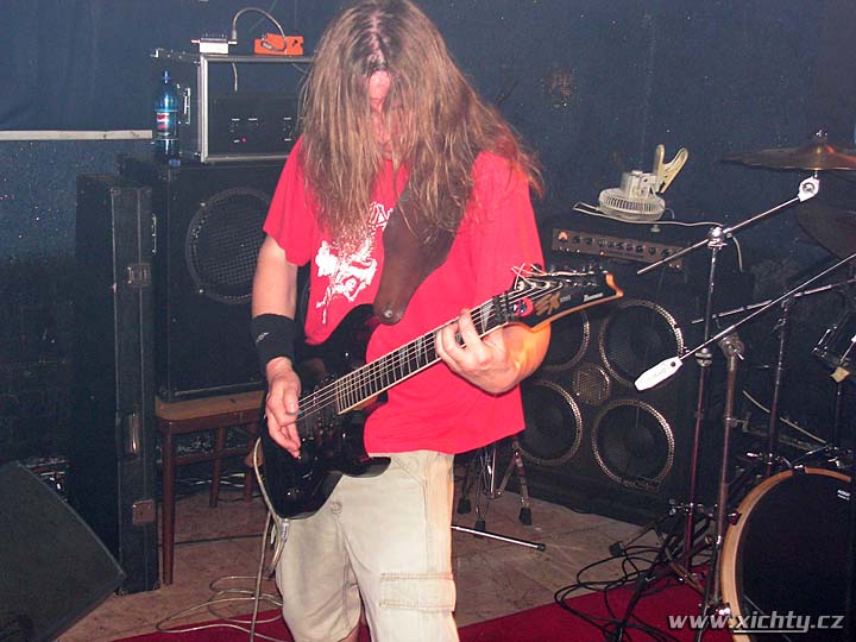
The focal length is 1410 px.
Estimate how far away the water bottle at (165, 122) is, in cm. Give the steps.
Opposite edges: (167, 70), (165, 163)
Physical size ≈ 23.2 cm
Apparent size = √((167 − 165)² + (163 − 70)²) = 93 px
Depth = focal length × physical size / apparent size = 1410 × 23.2 / 93 = 351.7 cm
